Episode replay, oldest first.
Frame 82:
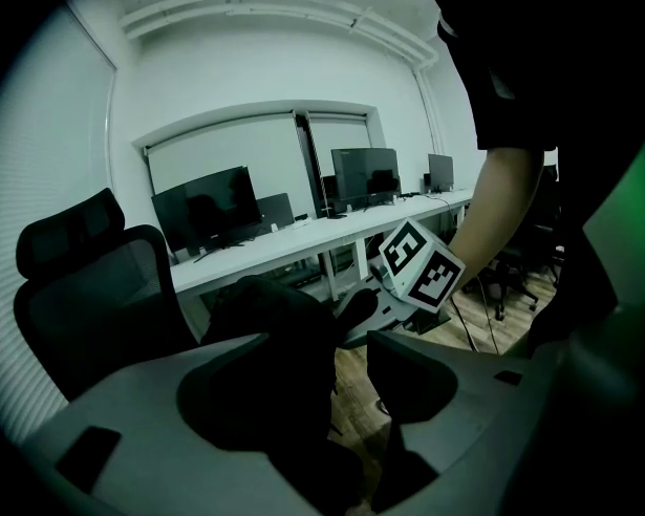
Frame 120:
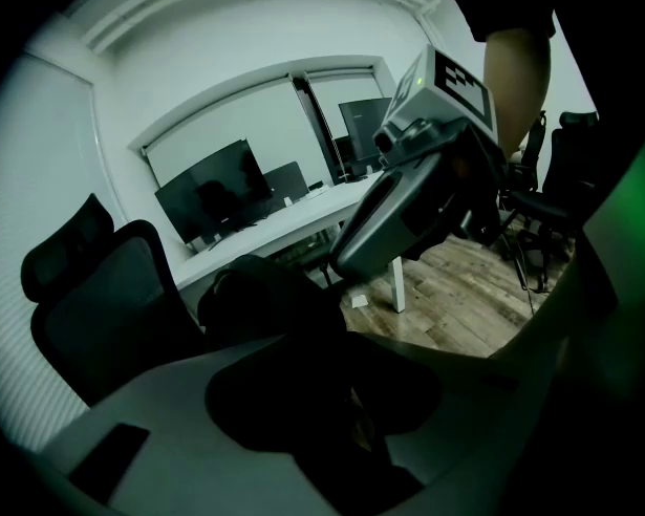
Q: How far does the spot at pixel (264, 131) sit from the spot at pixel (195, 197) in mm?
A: 765
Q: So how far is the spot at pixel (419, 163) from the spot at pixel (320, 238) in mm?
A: 1822
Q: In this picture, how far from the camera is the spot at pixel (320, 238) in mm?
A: 1897
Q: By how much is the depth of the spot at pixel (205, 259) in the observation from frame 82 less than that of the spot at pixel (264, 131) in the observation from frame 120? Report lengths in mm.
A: 190
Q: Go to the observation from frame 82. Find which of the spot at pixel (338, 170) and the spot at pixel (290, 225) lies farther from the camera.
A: spot at pixel (290, 225)
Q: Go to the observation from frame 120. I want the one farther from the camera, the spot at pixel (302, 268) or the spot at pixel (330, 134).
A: spot at pixel (302, 268)
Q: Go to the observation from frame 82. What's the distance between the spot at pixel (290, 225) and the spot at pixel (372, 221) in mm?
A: 670
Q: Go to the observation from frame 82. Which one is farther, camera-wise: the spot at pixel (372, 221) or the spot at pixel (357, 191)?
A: spot at pixel (357, 191)
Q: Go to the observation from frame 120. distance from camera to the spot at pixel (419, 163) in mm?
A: 86
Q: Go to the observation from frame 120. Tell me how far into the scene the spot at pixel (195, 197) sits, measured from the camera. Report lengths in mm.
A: 745
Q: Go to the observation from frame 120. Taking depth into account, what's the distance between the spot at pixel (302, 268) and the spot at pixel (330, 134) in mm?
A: 1336
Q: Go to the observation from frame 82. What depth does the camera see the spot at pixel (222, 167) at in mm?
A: 1082
